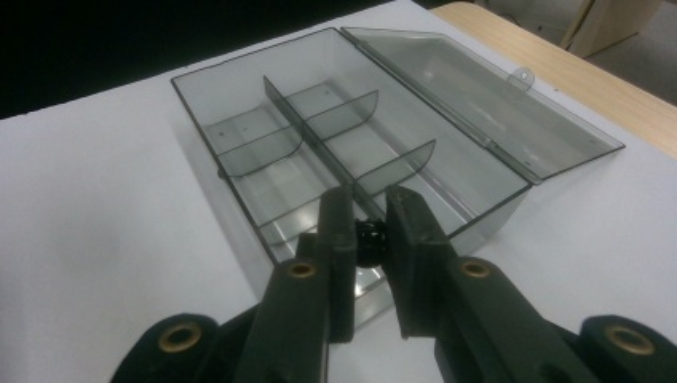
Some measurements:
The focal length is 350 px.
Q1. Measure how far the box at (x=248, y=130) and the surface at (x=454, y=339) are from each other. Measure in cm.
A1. 22.3

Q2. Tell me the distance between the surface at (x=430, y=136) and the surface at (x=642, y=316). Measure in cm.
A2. 14.4

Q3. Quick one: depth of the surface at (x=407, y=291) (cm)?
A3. 7.4

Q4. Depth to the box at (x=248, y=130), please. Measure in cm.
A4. 25.5

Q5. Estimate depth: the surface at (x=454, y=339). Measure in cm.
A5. 6.3

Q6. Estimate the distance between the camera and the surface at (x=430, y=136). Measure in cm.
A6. 22.5

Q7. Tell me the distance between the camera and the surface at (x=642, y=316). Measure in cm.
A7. 17.1

